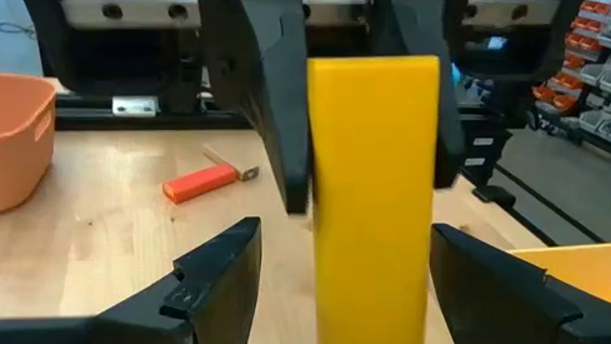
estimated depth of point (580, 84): 3.1 m
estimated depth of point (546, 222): 2.1 m
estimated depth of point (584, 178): 2.6 m
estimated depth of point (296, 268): 0.4 m
